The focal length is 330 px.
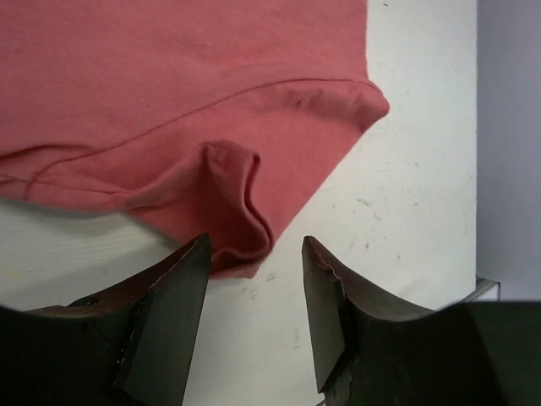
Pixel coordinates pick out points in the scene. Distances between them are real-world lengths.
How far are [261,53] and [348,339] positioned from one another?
0.167m

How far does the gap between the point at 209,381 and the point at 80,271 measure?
95 millimetres

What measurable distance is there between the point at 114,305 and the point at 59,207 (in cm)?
8.0

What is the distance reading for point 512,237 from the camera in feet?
1.429

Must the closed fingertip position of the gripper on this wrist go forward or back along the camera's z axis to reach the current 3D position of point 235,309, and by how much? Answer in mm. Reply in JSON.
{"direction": "forward", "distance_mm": 43}

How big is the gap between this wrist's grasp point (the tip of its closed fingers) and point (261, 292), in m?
0.065

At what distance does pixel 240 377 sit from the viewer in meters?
0.198

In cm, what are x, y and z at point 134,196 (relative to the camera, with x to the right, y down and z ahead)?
(-5.7, -0.5, 13.8)

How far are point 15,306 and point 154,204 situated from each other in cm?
6.5

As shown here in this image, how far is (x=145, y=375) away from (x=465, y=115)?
41.9cm

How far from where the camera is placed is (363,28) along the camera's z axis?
24.4cm

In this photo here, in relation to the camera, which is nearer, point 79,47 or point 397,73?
point 79,47

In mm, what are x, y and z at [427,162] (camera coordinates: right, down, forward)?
(155, -45, 326)

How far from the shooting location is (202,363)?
0.594 ft

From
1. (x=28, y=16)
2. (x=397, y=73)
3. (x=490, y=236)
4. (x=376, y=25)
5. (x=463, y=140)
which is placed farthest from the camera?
(x=490, y=236)

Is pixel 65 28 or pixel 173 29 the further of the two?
pixel 173 29

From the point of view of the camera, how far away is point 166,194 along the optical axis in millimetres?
147

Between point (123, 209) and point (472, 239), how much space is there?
414 millimetres

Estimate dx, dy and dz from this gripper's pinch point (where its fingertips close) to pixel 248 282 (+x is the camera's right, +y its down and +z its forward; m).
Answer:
(-0.007, 0.027, 0.048)

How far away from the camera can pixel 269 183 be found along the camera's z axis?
19.5 cm

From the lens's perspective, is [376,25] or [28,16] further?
[376,25]

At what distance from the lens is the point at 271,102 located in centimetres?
19.1

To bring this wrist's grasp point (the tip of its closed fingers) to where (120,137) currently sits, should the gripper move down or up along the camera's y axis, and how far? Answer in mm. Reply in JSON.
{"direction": "up", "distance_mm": 47}

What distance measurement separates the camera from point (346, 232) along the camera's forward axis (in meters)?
0.253

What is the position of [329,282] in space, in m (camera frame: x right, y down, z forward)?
(0.017, 0.021, 0.094)

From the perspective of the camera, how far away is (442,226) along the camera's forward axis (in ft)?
1.163

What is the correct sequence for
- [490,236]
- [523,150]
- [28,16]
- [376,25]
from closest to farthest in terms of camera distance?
[28,16], [376,25], [523,150], [490,236]
